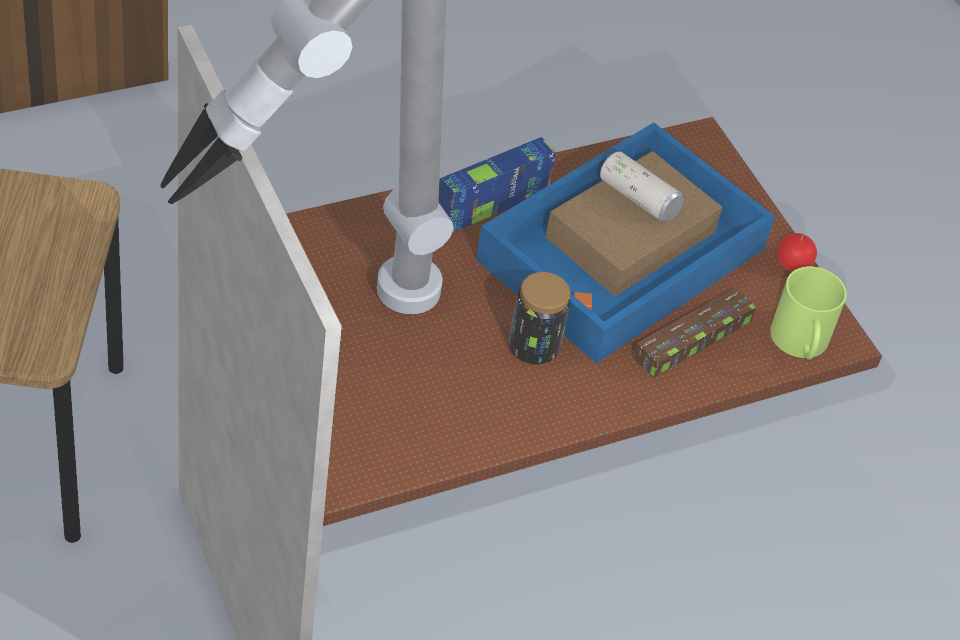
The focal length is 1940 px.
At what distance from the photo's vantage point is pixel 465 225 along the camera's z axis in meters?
3.00

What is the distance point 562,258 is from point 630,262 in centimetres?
12.2

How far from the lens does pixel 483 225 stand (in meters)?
2.91

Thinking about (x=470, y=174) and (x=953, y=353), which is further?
(x=953, y=353)

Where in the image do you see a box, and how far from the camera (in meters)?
[629,230], 2.955 meters

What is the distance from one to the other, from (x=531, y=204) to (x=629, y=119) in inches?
51.45

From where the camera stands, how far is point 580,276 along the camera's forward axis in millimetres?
2961

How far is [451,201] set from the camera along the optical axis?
2.94 m

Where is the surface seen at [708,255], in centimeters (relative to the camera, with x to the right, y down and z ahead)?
(34.3, -9.7, 292.1)

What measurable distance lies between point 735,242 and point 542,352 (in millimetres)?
364

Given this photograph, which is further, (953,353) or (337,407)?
(953,353)

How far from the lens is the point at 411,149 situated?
8.661 feet

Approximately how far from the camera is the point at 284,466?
2.66 m

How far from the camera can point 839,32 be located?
4.49 m

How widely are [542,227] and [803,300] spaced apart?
416 mm

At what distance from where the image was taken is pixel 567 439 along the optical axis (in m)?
2.75

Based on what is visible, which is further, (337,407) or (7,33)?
(7,33)

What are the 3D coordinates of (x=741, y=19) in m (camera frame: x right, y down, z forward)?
(0.603, -0.692, 4.478)
